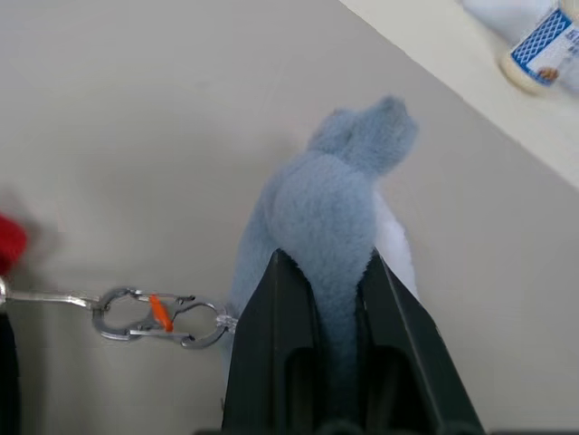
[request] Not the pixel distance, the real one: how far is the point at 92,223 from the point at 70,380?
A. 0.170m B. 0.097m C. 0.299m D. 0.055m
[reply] D.
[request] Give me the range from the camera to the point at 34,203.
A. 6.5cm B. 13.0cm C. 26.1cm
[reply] B.
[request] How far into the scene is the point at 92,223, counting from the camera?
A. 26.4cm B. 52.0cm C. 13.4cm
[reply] C.
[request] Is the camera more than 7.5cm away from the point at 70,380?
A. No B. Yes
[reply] B.
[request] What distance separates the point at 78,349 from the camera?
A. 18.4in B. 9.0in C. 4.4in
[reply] C.
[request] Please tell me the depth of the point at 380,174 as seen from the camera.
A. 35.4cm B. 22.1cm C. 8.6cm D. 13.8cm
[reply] C.
